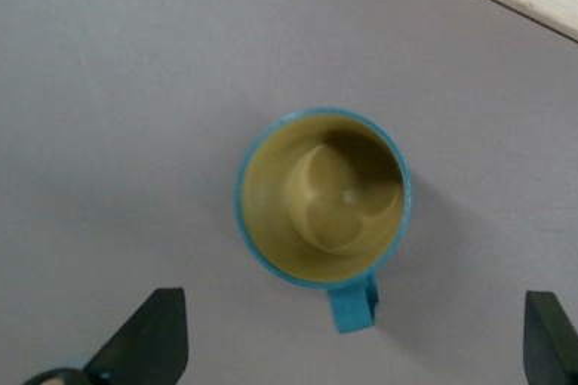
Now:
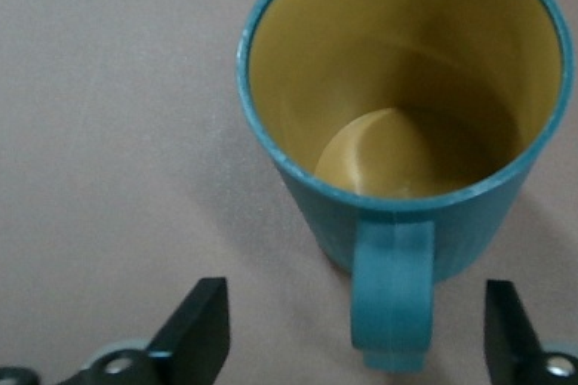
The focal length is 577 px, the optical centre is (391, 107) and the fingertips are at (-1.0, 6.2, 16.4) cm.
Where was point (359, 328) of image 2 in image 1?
[339, 330]
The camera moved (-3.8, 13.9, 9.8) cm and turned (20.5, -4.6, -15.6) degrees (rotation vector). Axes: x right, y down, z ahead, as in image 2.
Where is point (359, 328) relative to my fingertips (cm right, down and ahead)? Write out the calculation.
In image 1: (339, 330)
Lens distortion: small
With the camera's turn undone = (339, 330) rotated by (-20.5, 4.6, 15.6) degrees = (275, 589)
Shift in y = 589 − 328 = 261 px
Pixels from centre = 589 − 107 = 482 px
Depth = (focal length × move down − pixels from centre × move ahead) ÷ shift = (577 × 13.9 − 482 × 9.8) ÷ 261 = (8020.3 − 4723.6) ÷ 261 = 3296.7 ÷ 261 = 12.6 cm
Right of the camera = (x − centre x) × depth ÷ focal length = (359 − 391) × 12.6 ÷ 577 = -0.7 cm
Down from the camera = (y − centre y) × depth ÷ focal length = (328 − 107) × 12.6 ÷ 577 = 4.8 cm
Offset = (right, down, depth) − fingertips = (-0.7, 4.8, 12.6) − (-1.0, 6.2, 16.4) = (0.3, -1.4, -3.8) cm
Between the fingers? maybe
